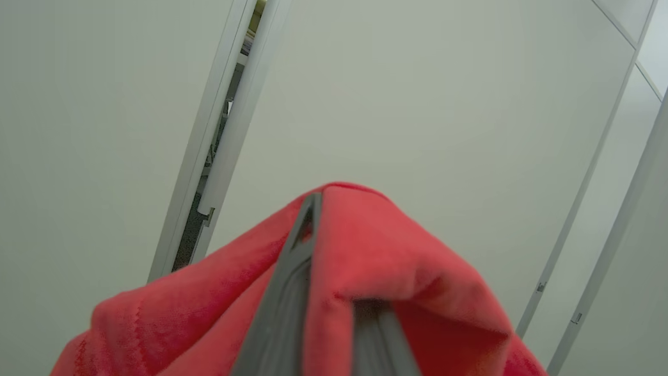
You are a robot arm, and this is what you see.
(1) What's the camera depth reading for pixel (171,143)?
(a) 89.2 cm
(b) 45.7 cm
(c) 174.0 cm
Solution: b
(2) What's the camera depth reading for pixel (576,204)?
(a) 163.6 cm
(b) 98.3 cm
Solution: b
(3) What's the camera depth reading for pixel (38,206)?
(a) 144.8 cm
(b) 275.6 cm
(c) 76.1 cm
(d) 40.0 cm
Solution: d
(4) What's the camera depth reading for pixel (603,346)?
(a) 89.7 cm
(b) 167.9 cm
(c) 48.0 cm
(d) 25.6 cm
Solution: a
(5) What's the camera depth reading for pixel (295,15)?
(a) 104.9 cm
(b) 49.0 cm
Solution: b
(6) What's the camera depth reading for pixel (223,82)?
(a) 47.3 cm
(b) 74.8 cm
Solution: a
